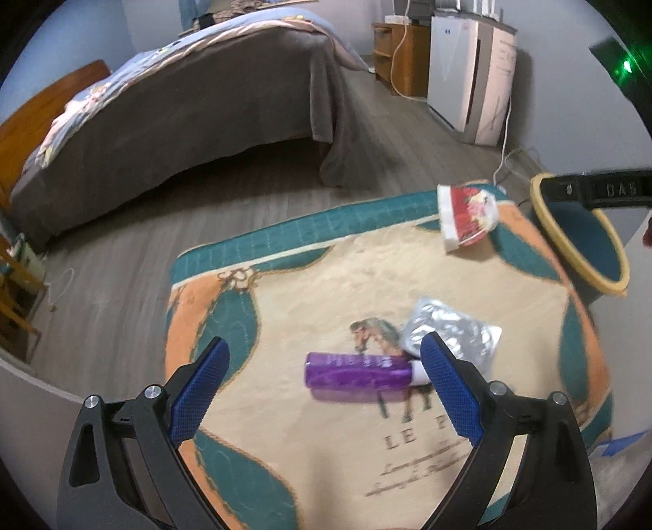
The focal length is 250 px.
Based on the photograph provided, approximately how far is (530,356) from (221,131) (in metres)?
0.814

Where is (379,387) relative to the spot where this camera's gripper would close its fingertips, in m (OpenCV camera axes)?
(0.043, 0.061, 0.053)

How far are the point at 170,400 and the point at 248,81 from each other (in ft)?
2.271

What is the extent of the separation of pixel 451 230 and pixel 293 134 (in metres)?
0.532

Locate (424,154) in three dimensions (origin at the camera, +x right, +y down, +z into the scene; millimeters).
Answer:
(361, -423, 808)

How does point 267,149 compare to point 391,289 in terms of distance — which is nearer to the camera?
point 391,289

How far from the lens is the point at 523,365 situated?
0.186 m

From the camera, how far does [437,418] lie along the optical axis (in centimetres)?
17.9

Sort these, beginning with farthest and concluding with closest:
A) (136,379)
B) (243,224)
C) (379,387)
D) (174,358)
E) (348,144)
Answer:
(348,144) → (243,224) → (136,379) → (174,358) → (379,387)

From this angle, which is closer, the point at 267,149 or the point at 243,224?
the point at 243,224

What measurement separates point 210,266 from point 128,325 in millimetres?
487

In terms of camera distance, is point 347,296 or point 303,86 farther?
point 303,86

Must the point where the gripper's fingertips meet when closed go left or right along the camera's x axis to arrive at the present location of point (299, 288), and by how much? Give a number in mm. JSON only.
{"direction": "left", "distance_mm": 28}

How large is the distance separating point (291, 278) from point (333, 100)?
1.729 feet

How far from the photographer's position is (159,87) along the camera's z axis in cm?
45.1

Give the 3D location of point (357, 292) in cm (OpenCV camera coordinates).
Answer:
(3.2, 2.4, 25.8)

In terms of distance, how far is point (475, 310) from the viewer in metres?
0.230

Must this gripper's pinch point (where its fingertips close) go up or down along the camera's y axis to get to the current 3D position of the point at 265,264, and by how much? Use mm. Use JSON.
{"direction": "up", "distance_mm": 40}

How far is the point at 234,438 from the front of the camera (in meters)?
0.179

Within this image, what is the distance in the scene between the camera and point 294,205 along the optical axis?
686 mm

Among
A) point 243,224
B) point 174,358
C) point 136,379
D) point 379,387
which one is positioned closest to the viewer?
point 379,387

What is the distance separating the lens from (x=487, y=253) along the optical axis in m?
0.264

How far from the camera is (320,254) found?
28.2cm

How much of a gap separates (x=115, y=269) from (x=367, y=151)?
987 millimetres

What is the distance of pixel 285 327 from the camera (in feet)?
0.796

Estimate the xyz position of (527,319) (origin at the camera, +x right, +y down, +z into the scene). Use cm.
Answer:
(22.6, 5.6, 21.1)

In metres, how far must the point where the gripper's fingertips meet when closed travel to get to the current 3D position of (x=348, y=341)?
0.108
